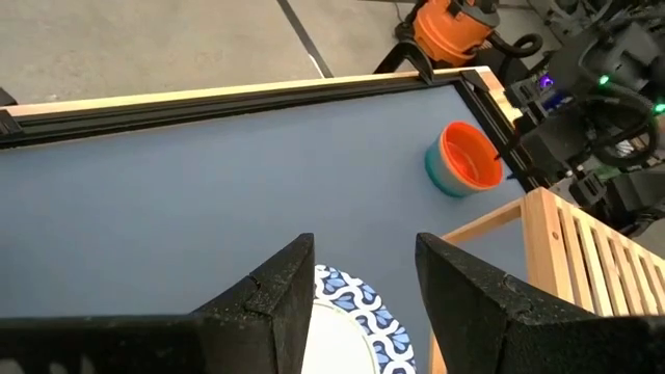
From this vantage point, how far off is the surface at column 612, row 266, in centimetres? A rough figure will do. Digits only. 35
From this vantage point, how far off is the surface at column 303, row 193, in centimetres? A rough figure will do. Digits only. 43
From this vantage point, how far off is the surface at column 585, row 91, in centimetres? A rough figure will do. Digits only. 34
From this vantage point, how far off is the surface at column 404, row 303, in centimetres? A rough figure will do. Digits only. 42
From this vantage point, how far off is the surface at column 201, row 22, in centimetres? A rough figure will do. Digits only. 167
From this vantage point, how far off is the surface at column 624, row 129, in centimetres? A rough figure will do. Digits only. 37
